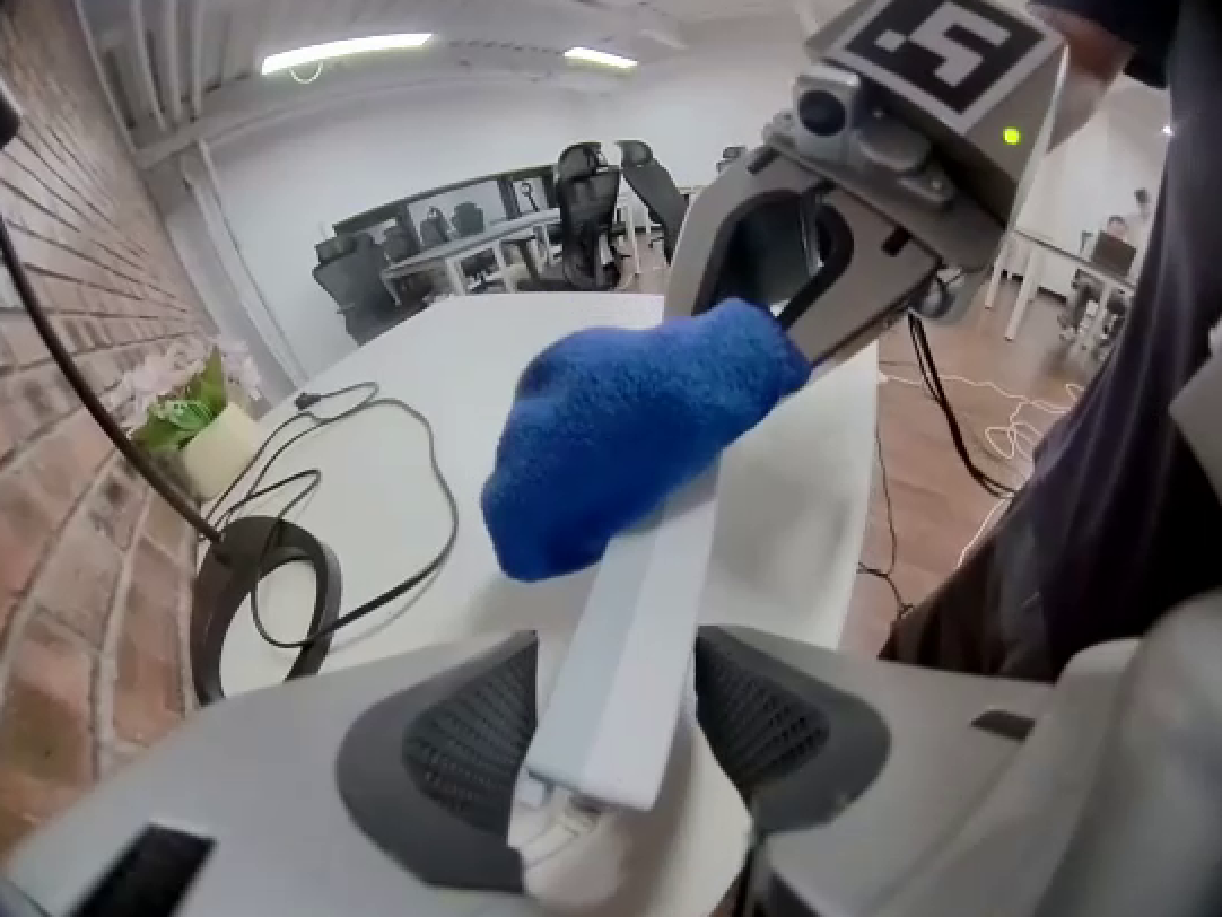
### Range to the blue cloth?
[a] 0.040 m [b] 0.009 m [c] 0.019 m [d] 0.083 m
[d] 0.083 m

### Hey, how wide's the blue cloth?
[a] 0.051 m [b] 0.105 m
[a] 0.051 m

